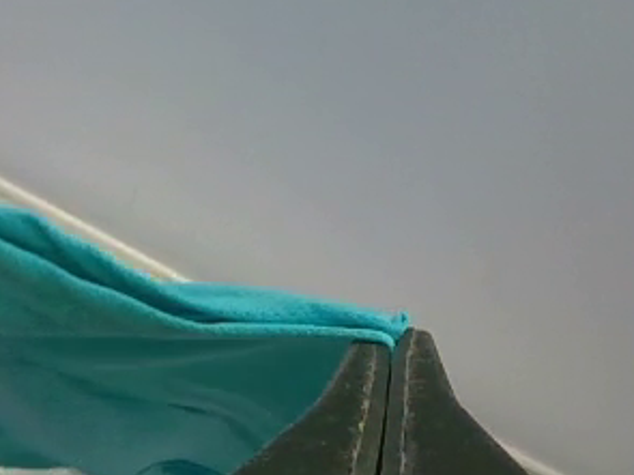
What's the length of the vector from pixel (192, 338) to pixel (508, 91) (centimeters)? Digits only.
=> 58.5
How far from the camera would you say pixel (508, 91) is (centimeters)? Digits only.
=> 69.8
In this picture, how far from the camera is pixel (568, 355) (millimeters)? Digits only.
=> 820
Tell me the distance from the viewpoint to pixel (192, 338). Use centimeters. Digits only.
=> 16.1
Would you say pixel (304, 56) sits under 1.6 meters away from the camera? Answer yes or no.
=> Yes.
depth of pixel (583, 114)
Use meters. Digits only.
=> 0.683
